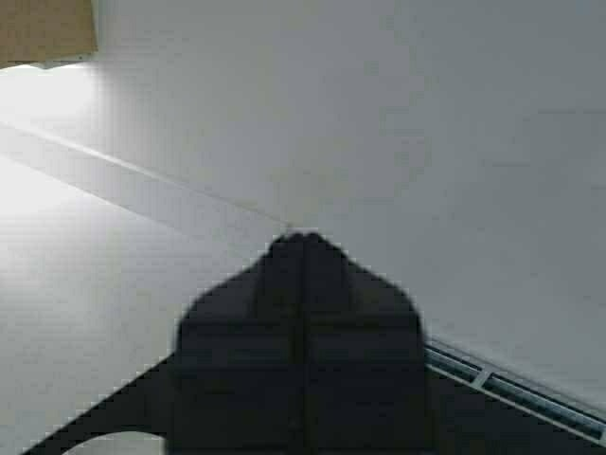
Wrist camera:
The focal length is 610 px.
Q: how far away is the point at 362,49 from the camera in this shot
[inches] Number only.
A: 30.1
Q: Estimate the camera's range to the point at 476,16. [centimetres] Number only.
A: 66.7
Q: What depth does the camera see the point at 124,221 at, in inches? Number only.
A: 45.0
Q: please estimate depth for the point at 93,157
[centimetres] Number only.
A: 120.1
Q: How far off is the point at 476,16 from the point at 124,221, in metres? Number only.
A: 0.761
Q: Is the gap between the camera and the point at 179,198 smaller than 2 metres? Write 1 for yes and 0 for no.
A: 1
